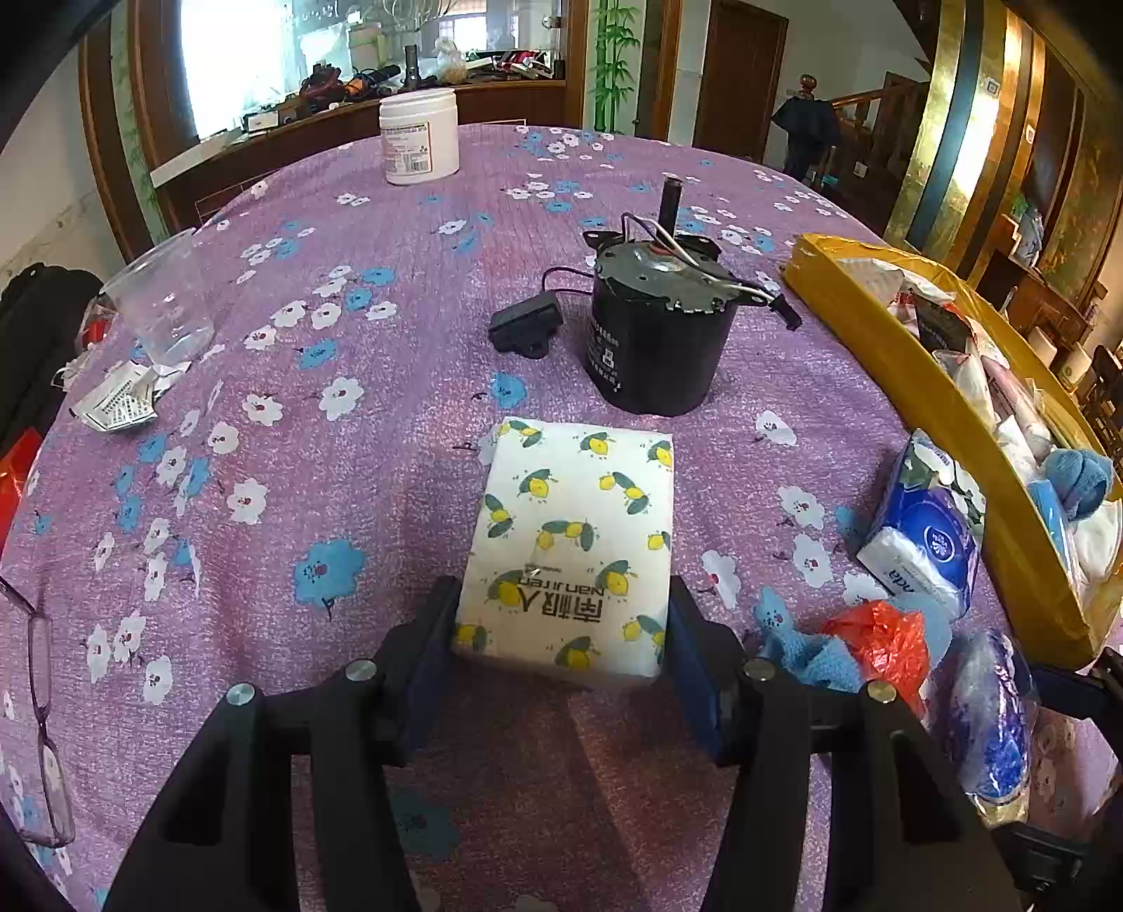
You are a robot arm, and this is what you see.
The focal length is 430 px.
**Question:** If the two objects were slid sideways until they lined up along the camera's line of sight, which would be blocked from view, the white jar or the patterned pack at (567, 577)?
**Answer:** The white jar

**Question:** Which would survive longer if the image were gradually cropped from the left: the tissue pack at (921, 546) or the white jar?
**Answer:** The tissue pack

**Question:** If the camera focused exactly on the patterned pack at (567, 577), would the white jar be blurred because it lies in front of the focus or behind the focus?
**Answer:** Behind the focus

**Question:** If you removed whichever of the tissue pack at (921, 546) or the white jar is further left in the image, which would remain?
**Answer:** The tissue pack

